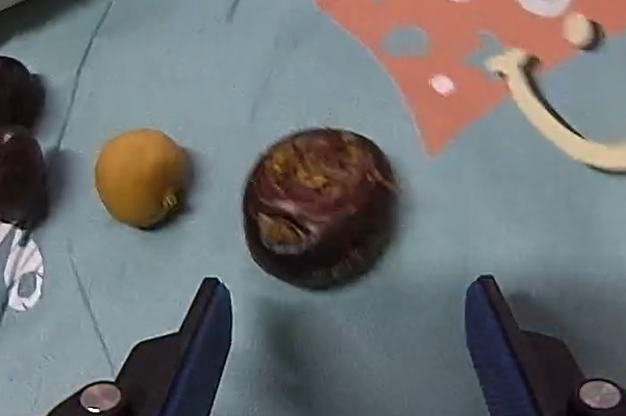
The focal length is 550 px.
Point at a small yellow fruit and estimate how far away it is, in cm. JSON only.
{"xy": [141, 169], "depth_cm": 14.6}
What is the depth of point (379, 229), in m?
0.14
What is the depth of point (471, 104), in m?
0.16
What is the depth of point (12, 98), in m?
0.17
